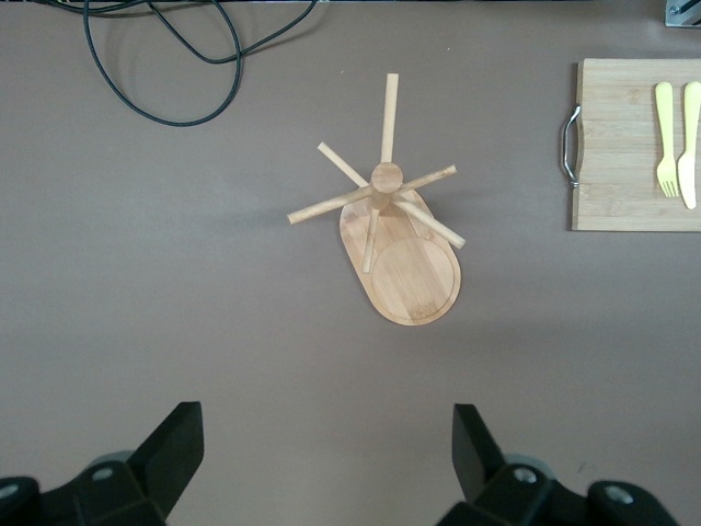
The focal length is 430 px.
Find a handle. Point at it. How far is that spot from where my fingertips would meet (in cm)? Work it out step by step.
Where the fingertips would meet: at (327, 428), depth ≈ 16.4 cm
Handle: at (663, 90), depth ≈ 58.3 cm
Forward = object depth − fingertip depth = 58.3 − 16.4 = 41.9 cm
Right of the fingertips ≈ 43.9 cm
Down from the fingertips ≈ -30.8 cm
Total distance = √(forward² + right² + down²) = √(41.9² + 43.9² + (-30.8)²) = 68.1 cm
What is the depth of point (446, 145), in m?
0.612
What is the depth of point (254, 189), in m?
0.617
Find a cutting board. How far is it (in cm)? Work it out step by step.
Location: (619, 196)
Edges: (636, 59), (636, 230)
Size in the image = 230 − 59 = 171 px
Real size ≈ 23.8 cm
Distance from the camera = focal length × real size / size in the image = 430 × 23.8 / 171 = 59.8 cm
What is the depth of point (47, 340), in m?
0.631
